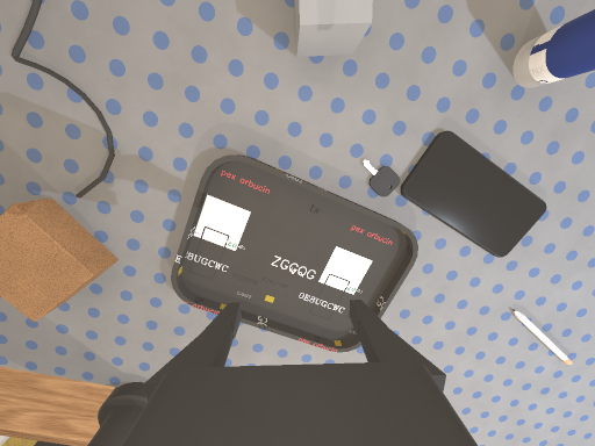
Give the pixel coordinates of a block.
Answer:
[330, 26]

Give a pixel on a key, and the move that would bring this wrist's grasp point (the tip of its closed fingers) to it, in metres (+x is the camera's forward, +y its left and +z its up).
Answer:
(382, 179), offset (0.100, -0.092, 0.100)

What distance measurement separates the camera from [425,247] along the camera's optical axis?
0.882 feet

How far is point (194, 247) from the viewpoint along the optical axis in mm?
253

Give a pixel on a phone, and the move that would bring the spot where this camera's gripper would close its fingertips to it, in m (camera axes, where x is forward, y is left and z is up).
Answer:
(472, 195), offset (0.105, -0.191, 0.083)

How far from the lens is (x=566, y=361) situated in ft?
1.046

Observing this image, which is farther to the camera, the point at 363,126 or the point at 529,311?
the point at 529,311

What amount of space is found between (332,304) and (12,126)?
1.232 ft

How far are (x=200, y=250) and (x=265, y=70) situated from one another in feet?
0.641

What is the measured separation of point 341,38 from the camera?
0.182m

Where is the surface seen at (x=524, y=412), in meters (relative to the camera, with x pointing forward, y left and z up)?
(0.355, -0.357, -0.299)

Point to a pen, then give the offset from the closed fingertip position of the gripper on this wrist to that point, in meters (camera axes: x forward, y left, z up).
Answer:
[542, 337], offset (0.163, -0.330, -0.101)

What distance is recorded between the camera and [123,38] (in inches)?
7.86

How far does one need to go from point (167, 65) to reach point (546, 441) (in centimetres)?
75.8

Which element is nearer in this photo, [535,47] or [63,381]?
[535,47]

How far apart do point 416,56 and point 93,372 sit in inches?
20.69

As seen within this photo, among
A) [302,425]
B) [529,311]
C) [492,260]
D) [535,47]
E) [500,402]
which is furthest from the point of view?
[500,402]

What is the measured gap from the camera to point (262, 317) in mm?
280

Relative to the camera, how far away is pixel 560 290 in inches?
11.61

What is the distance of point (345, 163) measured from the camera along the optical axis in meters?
0.238

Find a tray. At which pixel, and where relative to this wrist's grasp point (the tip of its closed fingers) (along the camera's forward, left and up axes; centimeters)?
(287, 253), offset (11.9, 1.0, 1.8)

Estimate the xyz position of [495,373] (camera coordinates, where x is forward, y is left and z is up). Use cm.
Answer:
(32.9, -28.9, -21.9)

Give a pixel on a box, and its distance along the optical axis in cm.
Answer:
[45,257], 21.4 cm
